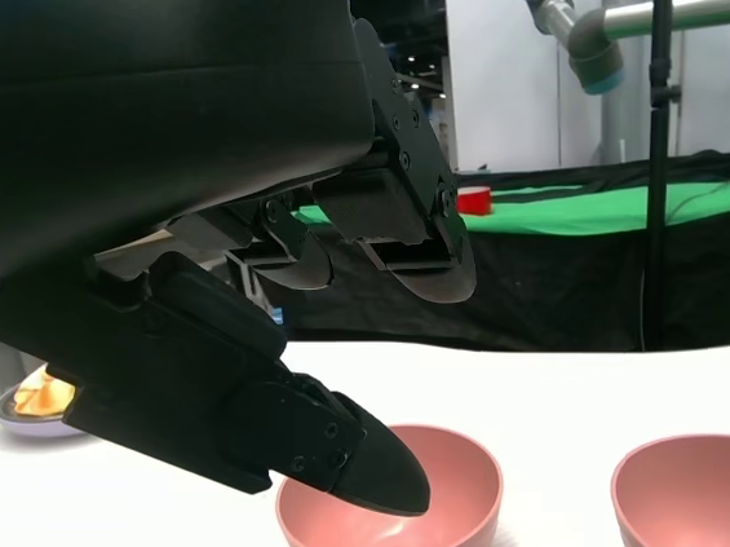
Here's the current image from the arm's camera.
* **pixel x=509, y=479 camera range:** 0.348m
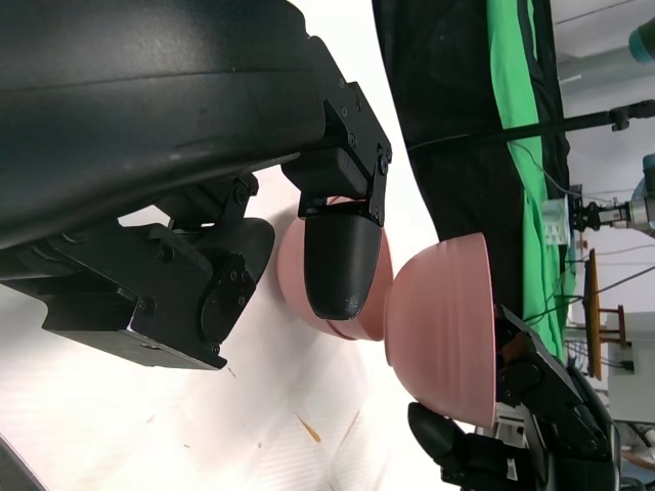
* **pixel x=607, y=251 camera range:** 1.747m
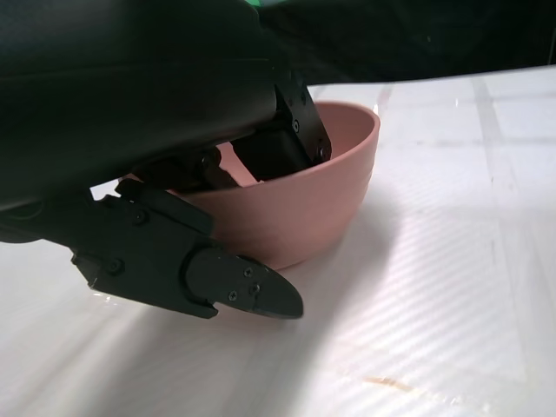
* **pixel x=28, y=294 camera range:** 0.198m
